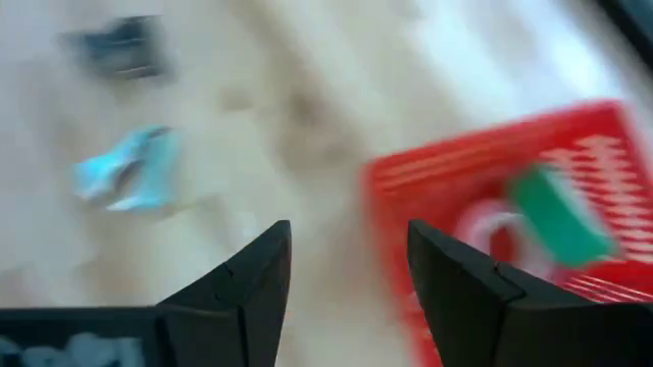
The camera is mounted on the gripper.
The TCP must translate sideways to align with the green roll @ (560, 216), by 12.6 centimeters right.
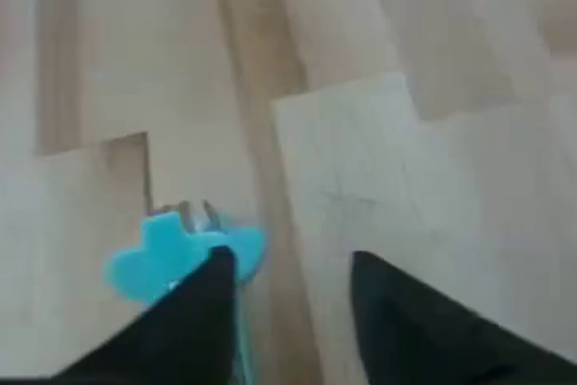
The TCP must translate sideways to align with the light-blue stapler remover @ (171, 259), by 3.0 centimeters left.
